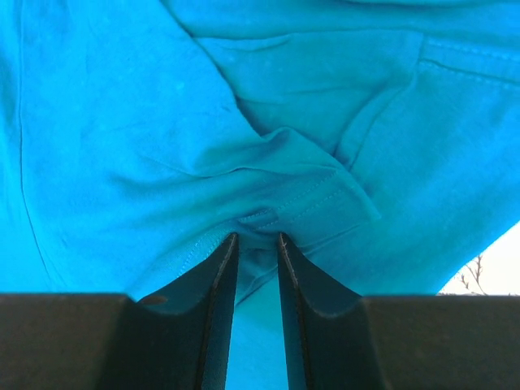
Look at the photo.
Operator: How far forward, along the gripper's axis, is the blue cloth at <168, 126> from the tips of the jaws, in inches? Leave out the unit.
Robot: 1.5
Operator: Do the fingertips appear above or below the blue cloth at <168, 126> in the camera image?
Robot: Below
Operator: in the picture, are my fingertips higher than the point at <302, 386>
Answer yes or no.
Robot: Yes
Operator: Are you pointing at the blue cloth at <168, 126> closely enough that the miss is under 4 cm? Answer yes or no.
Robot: No
